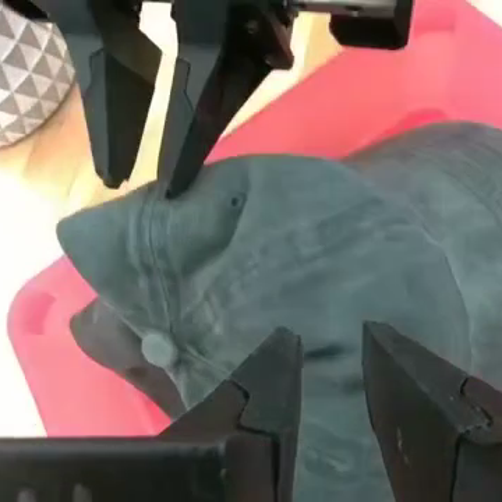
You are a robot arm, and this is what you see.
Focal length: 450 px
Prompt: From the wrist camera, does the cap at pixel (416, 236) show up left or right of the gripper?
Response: Right.

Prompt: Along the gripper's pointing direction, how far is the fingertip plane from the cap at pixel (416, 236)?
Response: About 4.4 centimetres.

